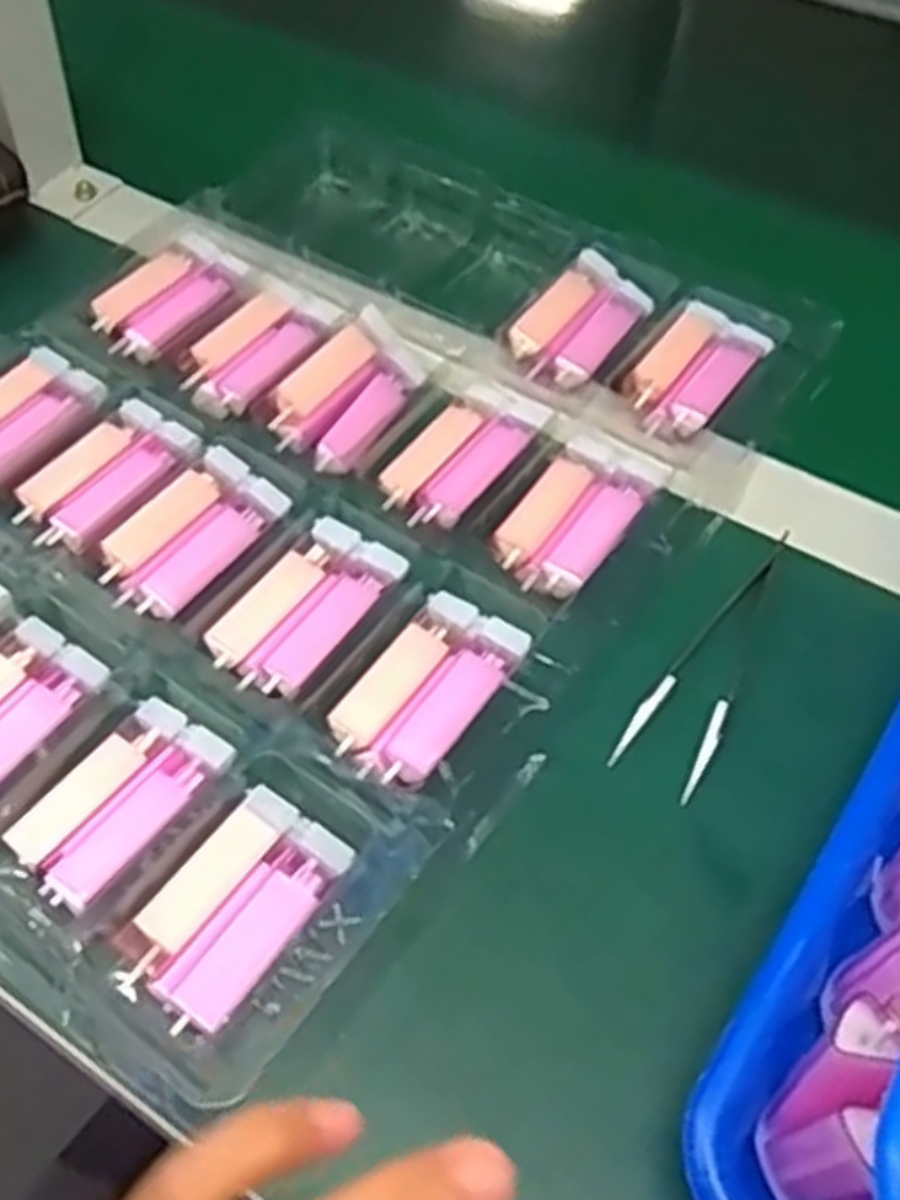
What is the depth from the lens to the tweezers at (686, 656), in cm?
40.2
